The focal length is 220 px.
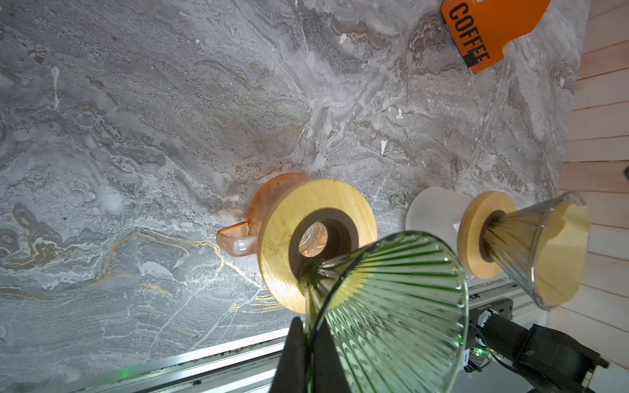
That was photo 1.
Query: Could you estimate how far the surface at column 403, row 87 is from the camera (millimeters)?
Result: roughly 304 mm
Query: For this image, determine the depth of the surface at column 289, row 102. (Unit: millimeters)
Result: roughly 244 mm
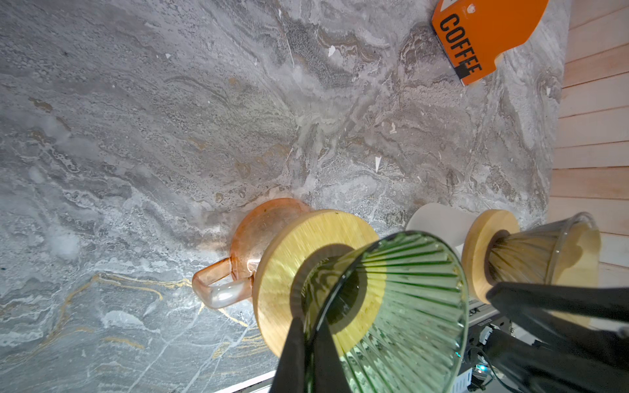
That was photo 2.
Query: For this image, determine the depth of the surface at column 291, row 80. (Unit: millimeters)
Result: roughly 226 mm
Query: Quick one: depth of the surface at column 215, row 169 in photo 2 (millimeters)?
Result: roughly 202 mm
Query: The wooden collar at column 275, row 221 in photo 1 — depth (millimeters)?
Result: roughly 151 mm
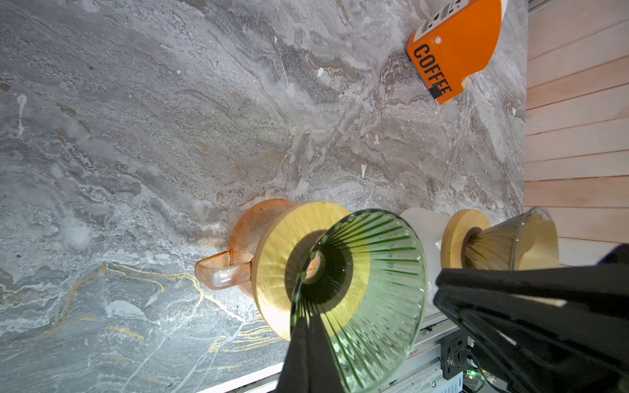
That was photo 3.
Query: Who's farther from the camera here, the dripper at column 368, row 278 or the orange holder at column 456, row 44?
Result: the orange holder
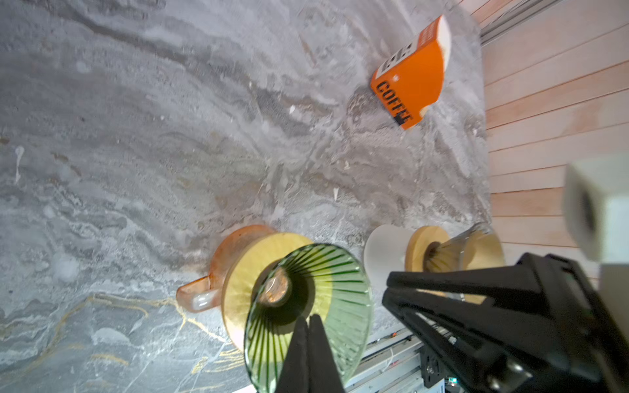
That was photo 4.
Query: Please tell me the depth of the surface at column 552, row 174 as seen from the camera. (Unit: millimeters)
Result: roughly 565 mm
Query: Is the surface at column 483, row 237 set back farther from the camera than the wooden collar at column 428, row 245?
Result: no
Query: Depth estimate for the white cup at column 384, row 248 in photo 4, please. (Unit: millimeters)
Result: roughly 328 mm
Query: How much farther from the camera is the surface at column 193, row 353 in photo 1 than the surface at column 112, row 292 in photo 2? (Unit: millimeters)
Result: 60 mm
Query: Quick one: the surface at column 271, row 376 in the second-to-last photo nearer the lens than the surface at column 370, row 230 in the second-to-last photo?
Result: no
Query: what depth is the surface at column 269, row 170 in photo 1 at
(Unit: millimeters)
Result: roughly 245 mm
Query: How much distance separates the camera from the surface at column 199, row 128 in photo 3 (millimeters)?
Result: roughly 216 mm
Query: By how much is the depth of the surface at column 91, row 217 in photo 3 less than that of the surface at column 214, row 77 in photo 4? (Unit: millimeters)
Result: 84 mm
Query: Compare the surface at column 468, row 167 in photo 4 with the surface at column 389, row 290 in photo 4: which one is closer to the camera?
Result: the surface at column 389, row 290 in photo 4
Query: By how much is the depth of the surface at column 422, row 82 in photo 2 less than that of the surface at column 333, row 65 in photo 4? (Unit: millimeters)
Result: 51 mm
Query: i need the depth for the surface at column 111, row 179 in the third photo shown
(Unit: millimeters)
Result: roughly 186 mm
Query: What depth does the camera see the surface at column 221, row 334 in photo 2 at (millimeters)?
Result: roughly 218 mm
